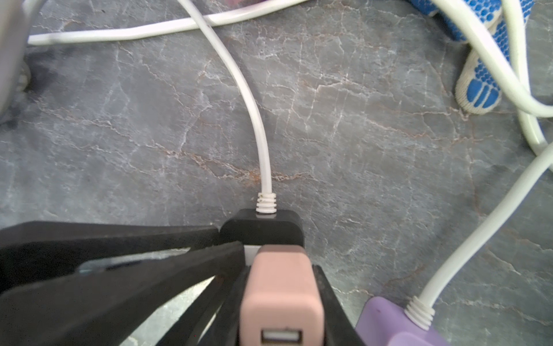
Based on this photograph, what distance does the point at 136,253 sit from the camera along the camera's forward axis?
8.8cm

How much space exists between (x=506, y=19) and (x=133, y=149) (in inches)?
10.34

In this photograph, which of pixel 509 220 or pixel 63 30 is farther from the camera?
pixel 63 30

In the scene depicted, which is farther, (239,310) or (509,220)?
(509,220)

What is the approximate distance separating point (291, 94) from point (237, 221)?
0.093 m

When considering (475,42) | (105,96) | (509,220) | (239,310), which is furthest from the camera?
(105,96)

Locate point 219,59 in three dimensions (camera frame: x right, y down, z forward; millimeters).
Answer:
(-46, -77, 150)

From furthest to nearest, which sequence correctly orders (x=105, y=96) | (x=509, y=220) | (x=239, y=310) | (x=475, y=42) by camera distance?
(x=105, y=96) → (x=509, y=220) → (x=475, y=42) → (x=239, y=310)

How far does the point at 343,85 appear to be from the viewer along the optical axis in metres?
0.144

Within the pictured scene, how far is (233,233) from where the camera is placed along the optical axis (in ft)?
0.359

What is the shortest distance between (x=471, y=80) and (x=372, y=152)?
77 millimetres

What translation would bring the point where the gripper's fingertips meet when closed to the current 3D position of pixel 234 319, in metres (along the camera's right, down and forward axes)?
(-0.014, -0.004, -0.031)

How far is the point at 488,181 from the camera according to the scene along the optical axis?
0.134 meters

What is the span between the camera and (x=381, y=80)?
0.467ft

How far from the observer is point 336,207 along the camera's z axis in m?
0.138

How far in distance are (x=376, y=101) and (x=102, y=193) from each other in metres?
0.215

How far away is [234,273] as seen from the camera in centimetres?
10.0

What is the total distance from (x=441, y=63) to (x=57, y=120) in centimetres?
29.6

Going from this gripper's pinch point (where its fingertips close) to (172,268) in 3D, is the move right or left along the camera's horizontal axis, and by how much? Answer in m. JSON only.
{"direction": "left", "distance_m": 0.039}

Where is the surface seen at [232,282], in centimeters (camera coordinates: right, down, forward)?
(-2.4, 5.5, 9.9)

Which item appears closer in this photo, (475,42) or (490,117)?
(475,42)

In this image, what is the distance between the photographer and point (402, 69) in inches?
5.60

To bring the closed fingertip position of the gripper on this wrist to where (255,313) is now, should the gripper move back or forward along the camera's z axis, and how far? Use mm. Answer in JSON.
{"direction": "back", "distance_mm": 35}

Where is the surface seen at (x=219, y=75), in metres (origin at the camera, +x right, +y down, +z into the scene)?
(-0.046, -0.065, 0.149)

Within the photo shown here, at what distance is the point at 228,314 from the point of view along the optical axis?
0.211 ft

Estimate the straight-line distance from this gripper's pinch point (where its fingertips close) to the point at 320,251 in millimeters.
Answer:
53

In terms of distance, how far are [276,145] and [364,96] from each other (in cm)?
7.2
